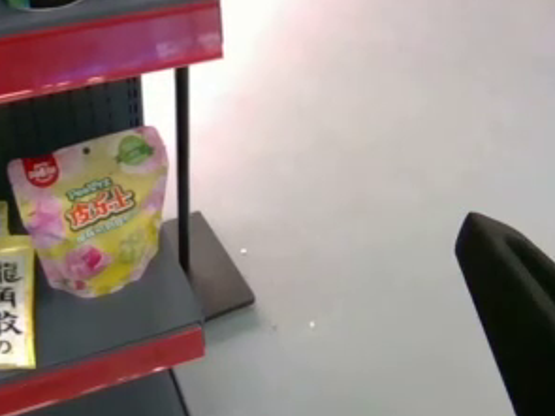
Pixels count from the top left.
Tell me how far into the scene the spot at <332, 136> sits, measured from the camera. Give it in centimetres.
193.3 cm.
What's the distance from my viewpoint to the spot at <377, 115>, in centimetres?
Around 202.6 cm.
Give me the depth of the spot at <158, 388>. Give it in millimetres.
The spot at <158, 388> sits about 1130 mm away.
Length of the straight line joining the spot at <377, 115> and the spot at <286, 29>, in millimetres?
~499 mm
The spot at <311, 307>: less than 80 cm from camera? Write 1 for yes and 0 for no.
0
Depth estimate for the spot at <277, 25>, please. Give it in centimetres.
Looks like 226.6 cm.
